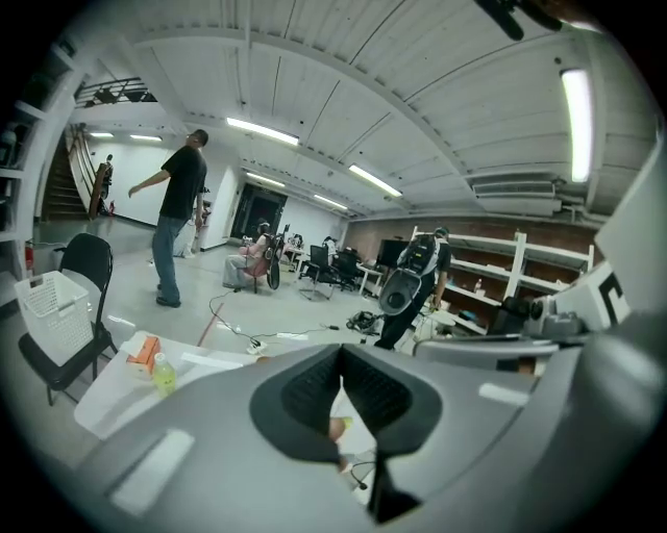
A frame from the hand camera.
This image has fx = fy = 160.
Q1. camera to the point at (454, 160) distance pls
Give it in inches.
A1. Its depth is about 66.2 inches.

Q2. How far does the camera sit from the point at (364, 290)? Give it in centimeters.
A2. It's about 479.0 centimeters away.

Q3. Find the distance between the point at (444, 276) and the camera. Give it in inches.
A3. 55.3 inches or so.

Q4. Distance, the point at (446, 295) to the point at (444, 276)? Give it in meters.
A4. Best guess: 1.548 meters.

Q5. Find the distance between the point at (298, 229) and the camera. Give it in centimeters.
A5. Around 517.7 centimeters.

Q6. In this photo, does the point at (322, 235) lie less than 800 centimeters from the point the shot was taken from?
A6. Yes

